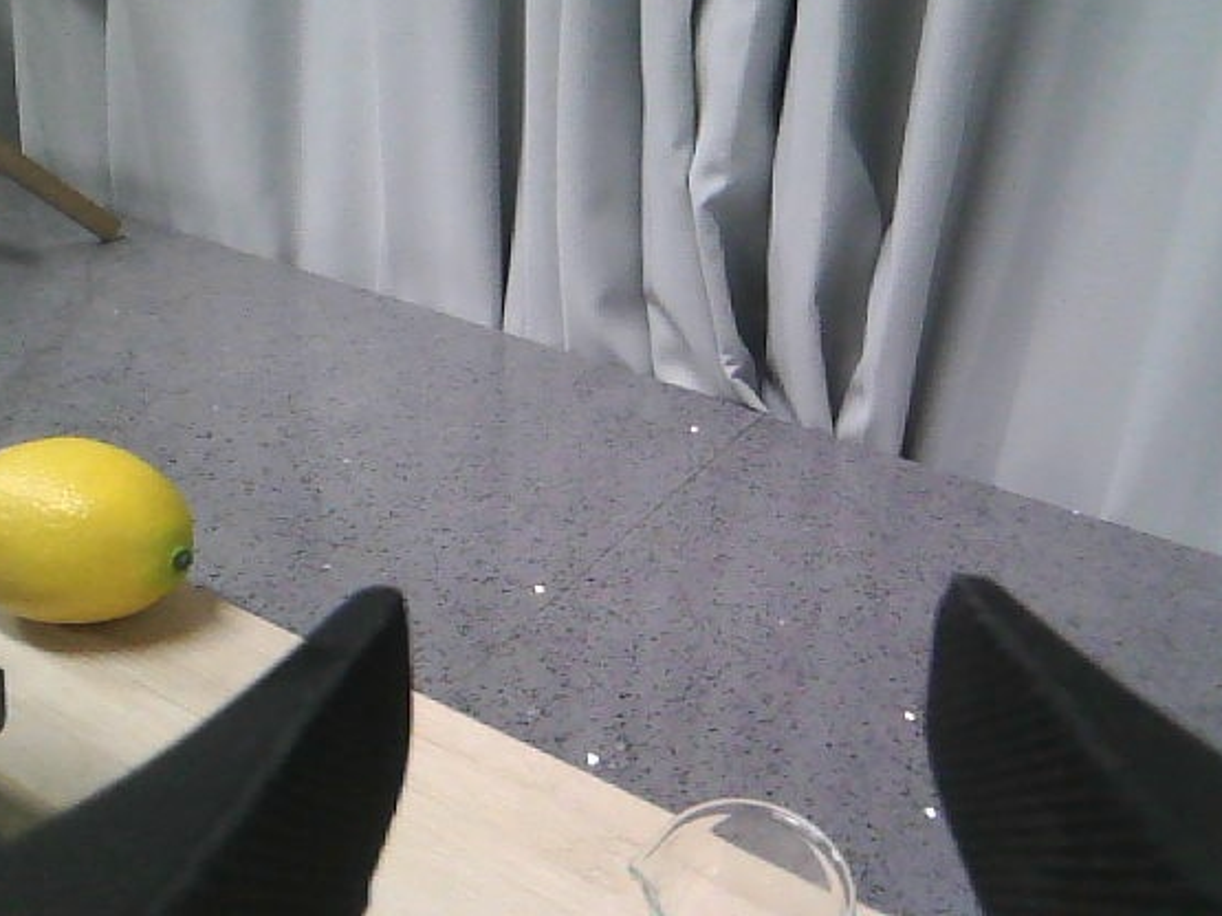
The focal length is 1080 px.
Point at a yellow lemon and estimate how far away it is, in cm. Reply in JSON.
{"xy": [84, 531], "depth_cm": 36.1}
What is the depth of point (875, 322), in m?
0.599
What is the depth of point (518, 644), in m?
0.436
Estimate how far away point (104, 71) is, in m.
0.832
